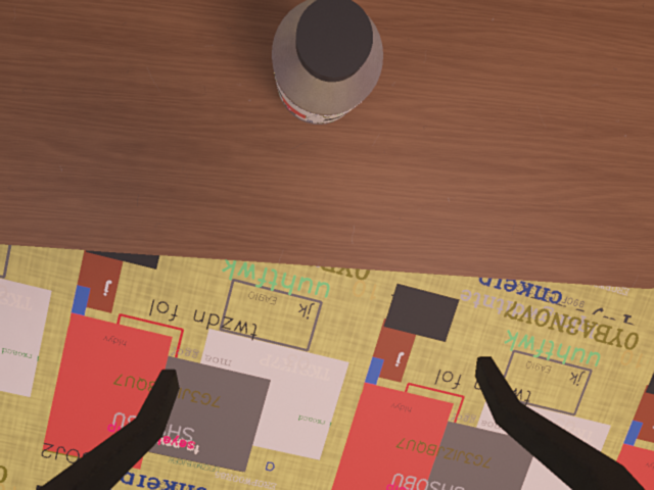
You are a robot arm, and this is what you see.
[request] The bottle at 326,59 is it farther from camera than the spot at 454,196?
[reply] no
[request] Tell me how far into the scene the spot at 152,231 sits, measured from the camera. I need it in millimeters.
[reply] about 328 mm
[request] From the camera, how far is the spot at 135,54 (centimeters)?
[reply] about 30.9 cm
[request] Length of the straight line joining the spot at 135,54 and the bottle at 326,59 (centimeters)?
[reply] about 16.7 cm
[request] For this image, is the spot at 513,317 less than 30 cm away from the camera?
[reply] no
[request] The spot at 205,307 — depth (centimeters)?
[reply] about 34.2 cm
